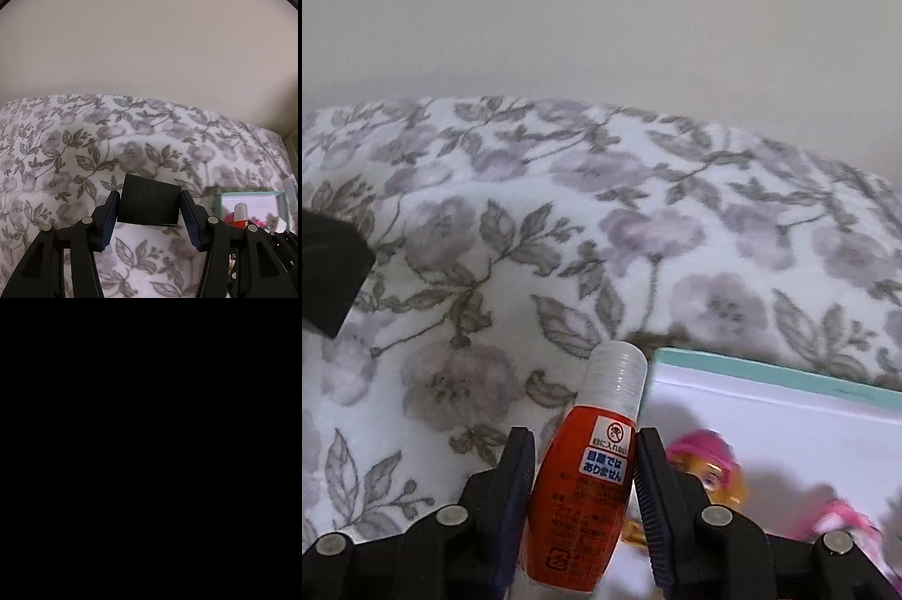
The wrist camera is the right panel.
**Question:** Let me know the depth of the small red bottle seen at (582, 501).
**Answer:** Estimated at 4.0 inches.

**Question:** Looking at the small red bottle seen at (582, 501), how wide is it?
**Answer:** Maybe 1.0 inches.

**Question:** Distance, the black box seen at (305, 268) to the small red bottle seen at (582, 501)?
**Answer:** approx 3.9 inches

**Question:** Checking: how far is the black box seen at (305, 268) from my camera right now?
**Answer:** About 3.7 inches from the camera.

